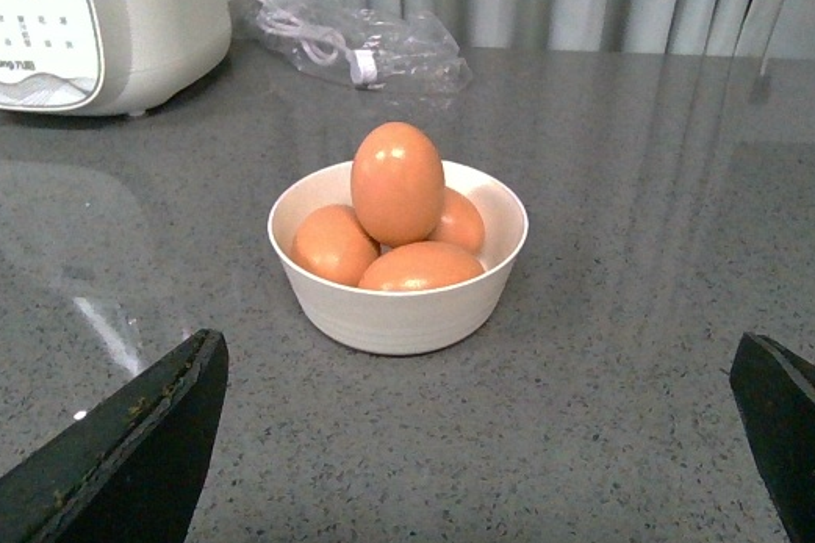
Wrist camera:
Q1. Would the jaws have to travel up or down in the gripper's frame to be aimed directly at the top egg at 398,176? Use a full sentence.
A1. For pointing at the top egg at 398,176, the required vertical shift in the gripper's own frame is down.

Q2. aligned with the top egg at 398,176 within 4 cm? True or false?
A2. False.

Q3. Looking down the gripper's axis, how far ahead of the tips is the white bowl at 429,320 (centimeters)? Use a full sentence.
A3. For the fingertips to be even with the white bowl at 429,320, the arm must advance 11.9 cm.

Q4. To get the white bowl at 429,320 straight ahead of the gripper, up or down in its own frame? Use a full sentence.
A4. In the gripper frame, the vertical direction toward the white bowl at 429,320 is down.

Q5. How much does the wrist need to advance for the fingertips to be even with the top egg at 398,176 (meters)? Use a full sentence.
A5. For the fingertips to be even with the top egg at 398,176, the arm must advance 0.162 m.

